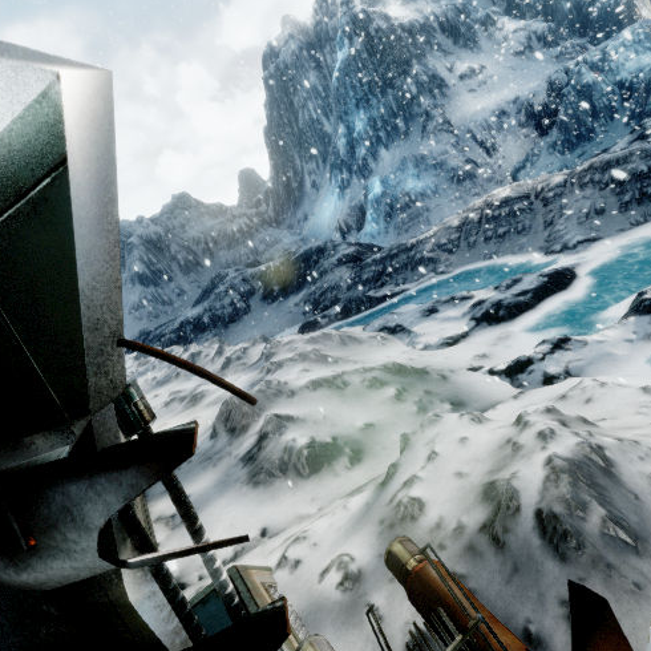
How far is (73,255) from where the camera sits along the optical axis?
0.86 metres

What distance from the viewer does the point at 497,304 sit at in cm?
894

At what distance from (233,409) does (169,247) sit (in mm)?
32901

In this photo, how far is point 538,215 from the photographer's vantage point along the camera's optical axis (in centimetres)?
1337

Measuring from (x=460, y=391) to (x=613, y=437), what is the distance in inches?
125

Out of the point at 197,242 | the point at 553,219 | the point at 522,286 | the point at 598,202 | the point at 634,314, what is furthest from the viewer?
the point at 197,242

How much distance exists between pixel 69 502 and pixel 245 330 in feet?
60.3

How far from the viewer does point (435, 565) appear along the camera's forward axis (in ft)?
8.86

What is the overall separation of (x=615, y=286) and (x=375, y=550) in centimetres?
794

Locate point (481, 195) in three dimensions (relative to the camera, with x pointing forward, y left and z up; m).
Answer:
(24.44, -8.82, 7.43)

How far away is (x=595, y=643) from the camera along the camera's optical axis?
2105mm

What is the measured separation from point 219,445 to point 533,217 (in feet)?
38.7

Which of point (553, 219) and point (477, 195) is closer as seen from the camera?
point (553, 219)

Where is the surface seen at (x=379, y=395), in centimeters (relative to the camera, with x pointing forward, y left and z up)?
(649, -79, -103)

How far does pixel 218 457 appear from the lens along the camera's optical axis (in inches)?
248

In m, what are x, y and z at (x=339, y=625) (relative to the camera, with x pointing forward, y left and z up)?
(2.98, -0.08, -2.00)

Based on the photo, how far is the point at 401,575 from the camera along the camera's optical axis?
2.87m

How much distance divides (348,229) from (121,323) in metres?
32.2

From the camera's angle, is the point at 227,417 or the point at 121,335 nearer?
the point at 121,335

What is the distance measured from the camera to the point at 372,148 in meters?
34.7

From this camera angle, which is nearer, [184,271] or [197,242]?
[184,271]

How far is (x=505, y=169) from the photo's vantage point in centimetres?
2545

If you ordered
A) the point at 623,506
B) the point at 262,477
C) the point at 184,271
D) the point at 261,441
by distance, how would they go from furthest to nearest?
the point at 184,271
the point at 261,441
the point at 262,477
the point at 623,506
